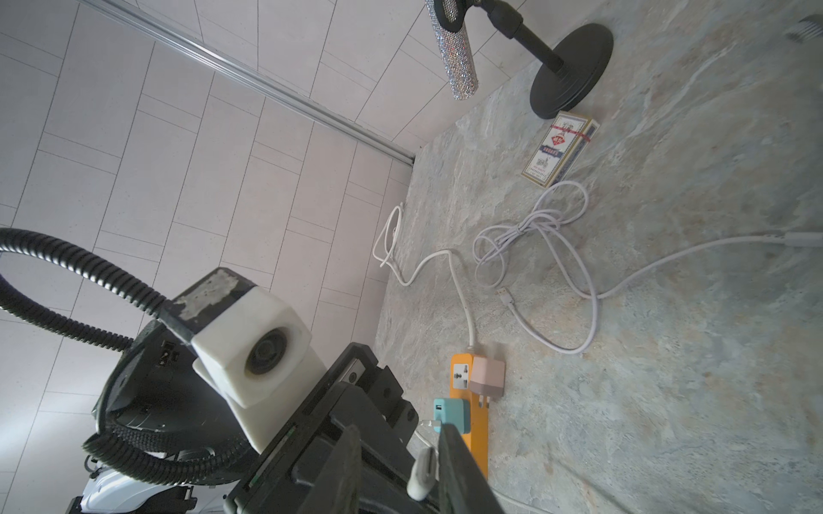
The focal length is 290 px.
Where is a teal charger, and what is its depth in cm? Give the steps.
Pixel: (452, 411)
Edge pixels: (434, 415), (470, 415)
Span in pixels = 470 - 434 = 36 px
Physical span ≈ 5.0 cm
Depth = focal length · physical span / span in pixels = 290 · 5.0 / 36 = 40.3 cm
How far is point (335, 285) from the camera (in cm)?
85.7
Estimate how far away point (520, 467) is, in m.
0.349
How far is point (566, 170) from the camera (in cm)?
38.5
